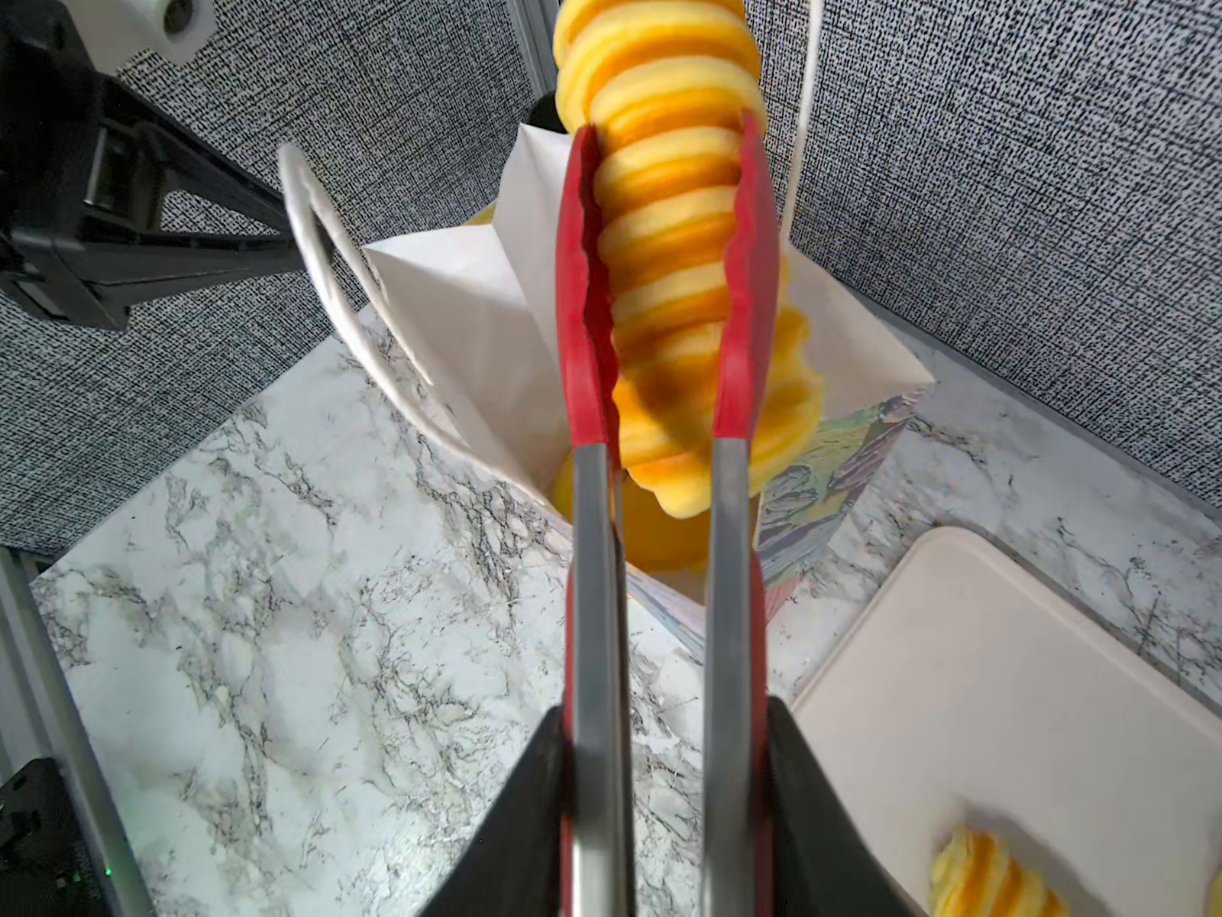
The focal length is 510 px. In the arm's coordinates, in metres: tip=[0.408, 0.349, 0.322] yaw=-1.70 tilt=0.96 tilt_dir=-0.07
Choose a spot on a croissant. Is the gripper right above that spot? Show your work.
Croissant: pixel (660, 62)
Where the gripper would land: (663, 738)
Error right in the picture ≈ 0.002 m
Error up in the picture ≈ 0.127 m
Picture right, in the arm's axes = (cos(yaw), sin(yaw)) = (cos(-1.70), sin(-1.70)) = (-0.129, -0.992)
Picture up, in the arm's axes = (-sin(yaw), cos(yaw)) = (0.992, -0.129)
Move = error right × picture right + error up × picture up = 0.002 × (-0.129, -0.992) + 0.127 × (0.992, -0.129) = (0.126, -0.018) m
Target = tip + move = (0.408, 0.349) + (0.126, -0.018) = (0.534, 0.331) m
Length of the move = √(0.126² + (-0.018)²) = 0.127 m
Lined up (within 0.02 m)? 0.127 ≥ 0.02, so no
